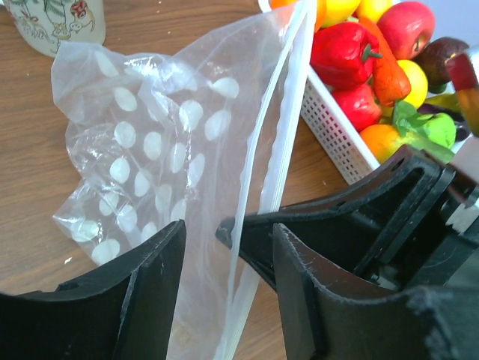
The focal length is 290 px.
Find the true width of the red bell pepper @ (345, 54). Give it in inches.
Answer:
3.4 inches
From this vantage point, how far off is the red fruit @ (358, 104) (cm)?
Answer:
38.7 centimetres
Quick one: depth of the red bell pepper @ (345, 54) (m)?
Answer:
0.347 metres
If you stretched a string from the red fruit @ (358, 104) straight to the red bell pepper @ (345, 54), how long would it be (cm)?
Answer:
7.1 centimetres
